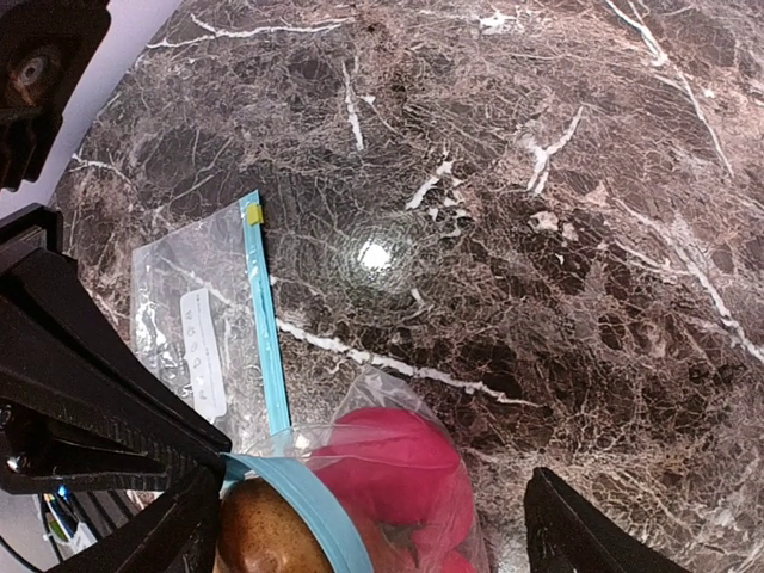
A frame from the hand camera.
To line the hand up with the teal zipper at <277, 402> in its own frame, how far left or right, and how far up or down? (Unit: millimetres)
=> left: 57 millimeters and down: 76 millimeters
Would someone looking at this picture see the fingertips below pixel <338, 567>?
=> no
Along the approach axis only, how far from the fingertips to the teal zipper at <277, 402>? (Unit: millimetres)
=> 120 millimeters
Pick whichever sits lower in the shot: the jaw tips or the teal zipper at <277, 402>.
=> the jaw tips
